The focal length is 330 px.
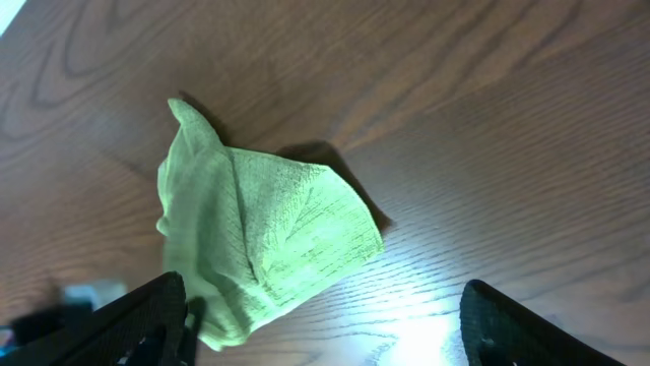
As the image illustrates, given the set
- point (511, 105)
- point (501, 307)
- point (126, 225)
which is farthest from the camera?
point (126, 225)

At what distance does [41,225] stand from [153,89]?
1.129 ft

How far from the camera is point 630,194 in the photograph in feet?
0.709

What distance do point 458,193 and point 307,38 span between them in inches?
7.09

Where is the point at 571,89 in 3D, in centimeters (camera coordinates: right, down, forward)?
(16.6, -6.1, 21.7)

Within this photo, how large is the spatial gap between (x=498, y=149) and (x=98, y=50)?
43.9 centimetres

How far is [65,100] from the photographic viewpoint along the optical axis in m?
0.428

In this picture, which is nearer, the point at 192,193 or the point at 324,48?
the point at 324,48

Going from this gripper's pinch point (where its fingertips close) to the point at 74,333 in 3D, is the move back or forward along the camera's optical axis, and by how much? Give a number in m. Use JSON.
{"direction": "back", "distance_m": 0.034}

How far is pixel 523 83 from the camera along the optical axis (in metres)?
0.227

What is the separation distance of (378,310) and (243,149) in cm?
20.1

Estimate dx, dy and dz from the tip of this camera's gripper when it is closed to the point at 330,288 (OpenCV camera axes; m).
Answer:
(0.009, 0.070, 0.230)

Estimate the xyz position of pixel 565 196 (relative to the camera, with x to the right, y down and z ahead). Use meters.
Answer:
(0.172, 0.011, 0.230)

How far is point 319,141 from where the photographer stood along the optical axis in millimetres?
297

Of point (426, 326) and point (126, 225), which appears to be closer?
point (426, 326)

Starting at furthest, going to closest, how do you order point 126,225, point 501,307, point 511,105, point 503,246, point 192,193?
point 126,225 → point 192,193 → point 503,246 → point 511,105 → point 501,307

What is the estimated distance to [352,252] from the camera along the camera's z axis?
30.0cm

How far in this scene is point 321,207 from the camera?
0.989 ft

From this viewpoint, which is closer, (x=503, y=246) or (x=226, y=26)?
(x=503, y=246)

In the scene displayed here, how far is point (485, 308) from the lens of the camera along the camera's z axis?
8.1cm

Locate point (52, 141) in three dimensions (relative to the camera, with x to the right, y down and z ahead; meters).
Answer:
(-0.379, -0.056, 0.458)

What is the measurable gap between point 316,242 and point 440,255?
0.111 metres

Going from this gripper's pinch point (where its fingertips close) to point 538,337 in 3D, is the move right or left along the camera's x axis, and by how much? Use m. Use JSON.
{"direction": "right", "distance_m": 0.042}

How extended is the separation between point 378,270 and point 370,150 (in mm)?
110

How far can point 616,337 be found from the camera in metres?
0.236

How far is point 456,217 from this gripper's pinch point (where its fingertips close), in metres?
0.200

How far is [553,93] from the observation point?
22.1cm
